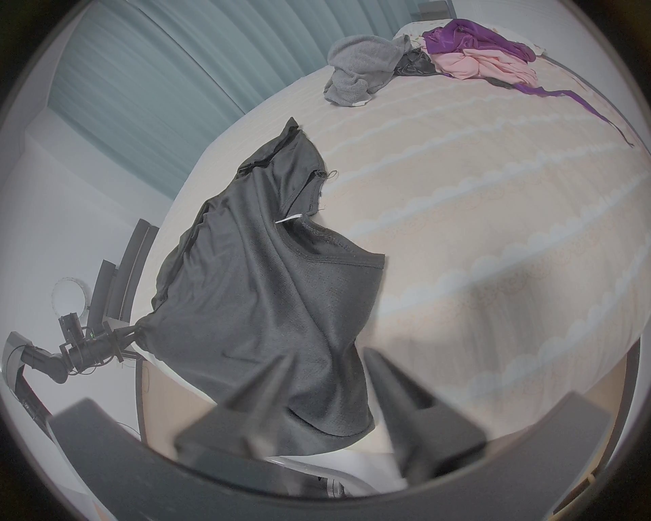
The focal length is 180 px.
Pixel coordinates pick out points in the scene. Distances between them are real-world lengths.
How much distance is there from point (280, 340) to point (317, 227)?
0.112 metres

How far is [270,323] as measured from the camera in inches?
6.44

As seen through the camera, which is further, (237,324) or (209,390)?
(237,324)

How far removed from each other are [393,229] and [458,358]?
0.376ft

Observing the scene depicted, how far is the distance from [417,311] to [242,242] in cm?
22.7

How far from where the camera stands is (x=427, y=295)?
0.117 m

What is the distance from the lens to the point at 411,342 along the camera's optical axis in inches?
4.34

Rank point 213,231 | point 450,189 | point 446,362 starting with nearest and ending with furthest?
point 446,362 → point 450,189 → point 213,231

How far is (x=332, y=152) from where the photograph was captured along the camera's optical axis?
0.235m

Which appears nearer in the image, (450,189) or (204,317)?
(450,189)

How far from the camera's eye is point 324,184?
214 millimetres

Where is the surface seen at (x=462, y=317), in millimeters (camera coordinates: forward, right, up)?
(100, 95, -39)

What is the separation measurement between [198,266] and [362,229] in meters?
0.302

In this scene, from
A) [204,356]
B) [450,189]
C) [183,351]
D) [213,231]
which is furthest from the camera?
[213,231]

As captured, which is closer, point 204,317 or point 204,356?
point 204,356

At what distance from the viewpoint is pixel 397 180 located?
0.167 m

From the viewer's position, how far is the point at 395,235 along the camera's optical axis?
147 millimetres

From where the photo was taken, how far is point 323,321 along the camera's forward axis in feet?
0.383

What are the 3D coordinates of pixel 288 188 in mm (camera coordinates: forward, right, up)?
(246, -55, 107)

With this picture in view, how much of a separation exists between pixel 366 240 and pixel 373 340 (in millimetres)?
86

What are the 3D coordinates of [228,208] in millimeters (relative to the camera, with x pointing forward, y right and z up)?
(310, -189, 102)

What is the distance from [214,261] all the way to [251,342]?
16.9cm

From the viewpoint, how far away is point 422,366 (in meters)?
0.100
